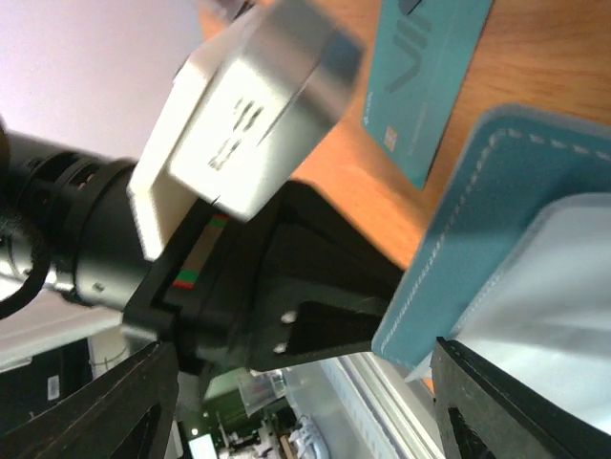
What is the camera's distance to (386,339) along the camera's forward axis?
11.3 cm

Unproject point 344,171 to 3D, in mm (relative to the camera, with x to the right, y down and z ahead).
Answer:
(26, -35, 236)

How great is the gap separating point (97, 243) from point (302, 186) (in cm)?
7.3

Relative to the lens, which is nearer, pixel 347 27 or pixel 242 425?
pixel 347 27

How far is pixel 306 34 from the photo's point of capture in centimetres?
7.4

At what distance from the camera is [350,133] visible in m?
0.212

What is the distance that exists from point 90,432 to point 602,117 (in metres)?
0.126

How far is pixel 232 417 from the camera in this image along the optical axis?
2.895 metres

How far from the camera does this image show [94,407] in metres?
0.063

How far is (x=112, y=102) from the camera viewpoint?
60.0 cm

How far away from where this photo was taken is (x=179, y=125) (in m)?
0.078

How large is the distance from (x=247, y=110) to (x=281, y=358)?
0.339 ft

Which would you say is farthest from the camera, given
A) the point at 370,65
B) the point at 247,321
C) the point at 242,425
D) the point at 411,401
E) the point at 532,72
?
the point at 242,425

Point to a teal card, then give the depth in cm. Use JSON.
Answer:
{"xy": [425, 86], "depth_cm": 14.4}

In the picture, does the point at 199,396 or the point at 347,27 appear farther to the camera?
the point at 347,27

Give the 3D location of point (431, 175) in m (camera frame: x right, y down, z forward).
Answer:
(0.054, -0.022, 0.157)

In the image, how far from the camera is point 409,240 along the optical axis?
19.0cm

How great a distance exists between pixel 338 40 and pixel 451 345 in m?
0.074
